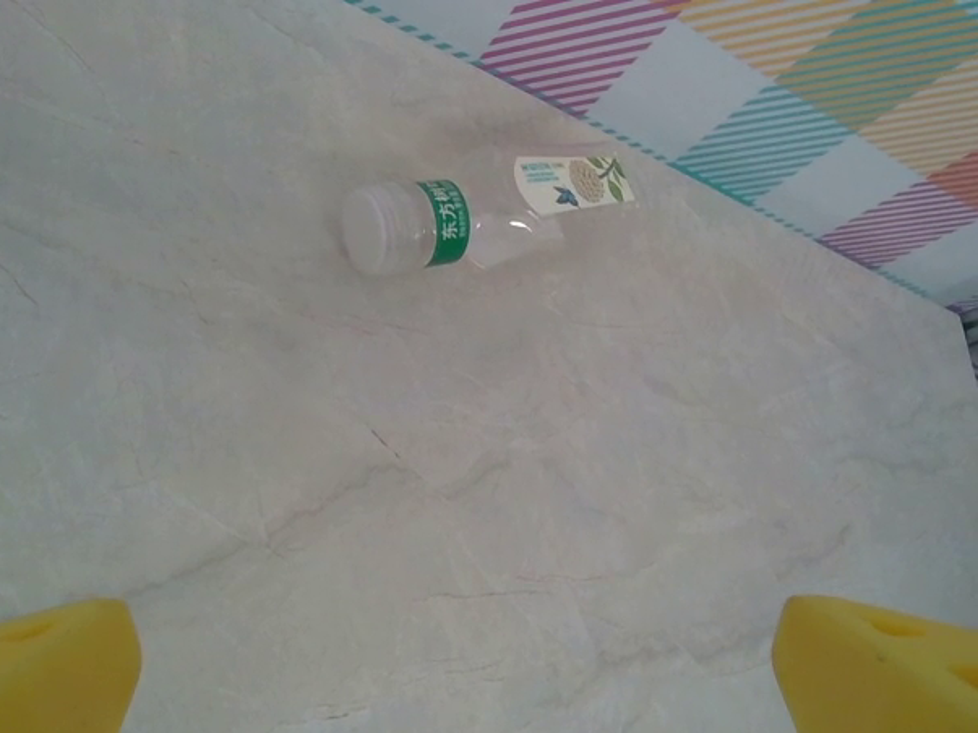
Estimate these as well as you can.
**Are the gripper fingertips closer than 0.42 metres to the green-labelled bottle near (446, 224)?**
Yep.

